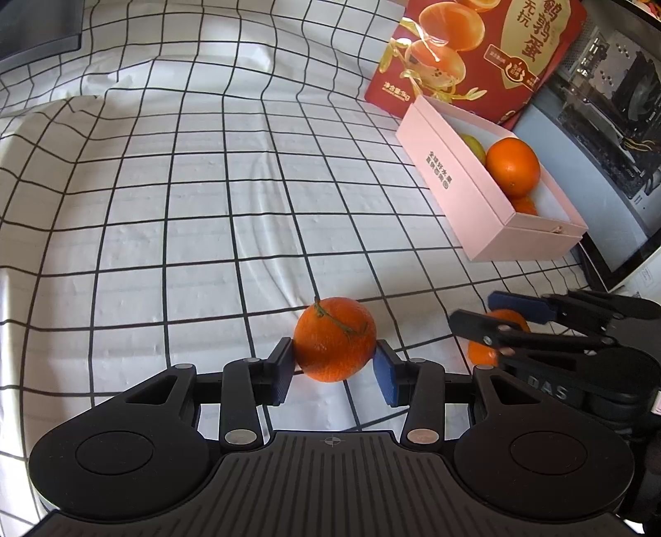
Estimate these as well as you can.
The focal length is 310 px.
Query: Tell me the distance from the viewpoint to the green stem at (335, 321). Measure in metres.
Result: About 0.140 metres from the camera.
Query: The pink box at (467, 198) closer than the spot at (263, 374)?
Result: no
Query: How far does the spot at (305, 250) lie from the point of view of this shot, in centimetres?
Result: Approximately 21.7 centimetres.
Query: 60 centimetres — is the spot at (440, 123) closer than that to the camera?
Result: yes
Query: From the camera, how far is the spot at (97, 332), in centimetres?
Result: Its depth is about 13.8 centimetres.
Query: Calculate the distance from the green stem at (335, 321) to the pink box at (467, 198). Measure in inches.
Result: 7.9 inches
